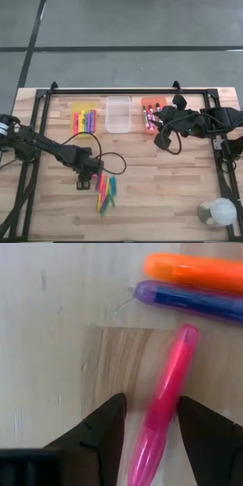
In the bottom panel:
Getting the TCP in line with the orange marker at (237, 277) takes 2.8 cm right and 5.9 cm up.
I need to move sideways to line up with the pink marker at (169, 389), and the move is 0.5 cm right.
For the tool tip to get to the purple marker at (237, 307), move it 2.8 cm right, 4.9 cm up and 1.6 cm back.
